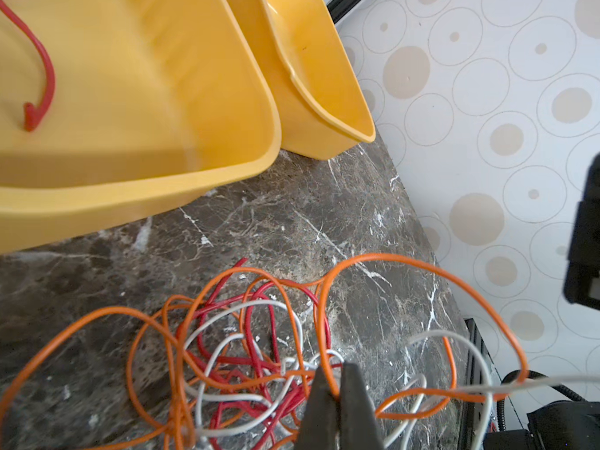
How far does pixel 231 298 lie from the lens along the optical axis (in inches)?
7.05

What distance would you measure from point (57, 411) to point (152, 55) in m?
0.181

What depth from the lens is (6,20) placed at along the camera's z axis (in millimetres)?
147

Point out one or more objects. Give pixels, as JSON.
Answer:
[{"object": "white cable", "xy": [559, 379]}, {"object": "orange cable", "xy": [420, 264]}]

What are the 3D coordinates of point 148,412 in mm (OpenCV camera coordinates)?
(-61, 72, 135)

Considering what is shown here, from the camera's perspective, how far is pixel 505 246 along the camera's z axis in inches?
22.12

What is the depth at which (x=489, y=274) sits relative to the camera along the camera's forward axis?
584mm

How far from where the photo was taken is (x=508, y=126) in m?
0.529

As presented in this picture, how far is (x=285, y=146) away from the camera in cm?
27.9

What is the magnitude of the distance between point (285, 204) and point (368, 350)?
0.145 m

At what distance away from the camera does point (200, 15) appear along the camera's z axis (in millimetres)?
181

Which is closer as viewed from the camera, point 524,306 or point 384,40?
point 524,306

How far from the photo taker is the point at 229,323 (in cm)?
17.8

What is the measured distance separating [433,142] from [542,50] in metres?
0.239

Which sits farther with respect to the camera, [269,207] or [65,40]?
[269,207]

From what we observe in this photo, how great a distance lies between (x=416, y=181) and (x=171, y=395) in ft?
2.012

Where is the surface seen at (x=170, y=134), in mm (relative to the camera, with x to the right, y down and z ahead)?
(-78, -52, 191)

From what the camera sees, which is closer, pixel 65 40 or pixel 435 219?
pixel 65 40
